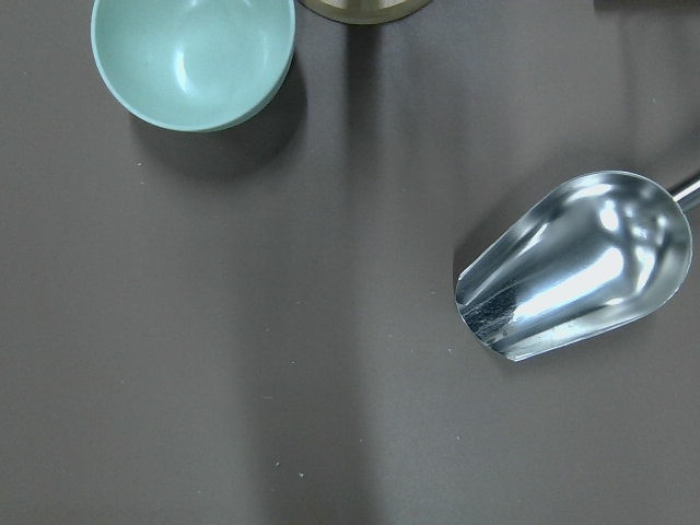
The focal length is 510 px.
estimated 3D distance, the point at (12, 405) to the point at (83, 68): 26.7 centimeters.
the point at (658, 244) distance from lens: 32.3 centimeters.
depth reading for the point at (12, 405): 39.3 centimeters.
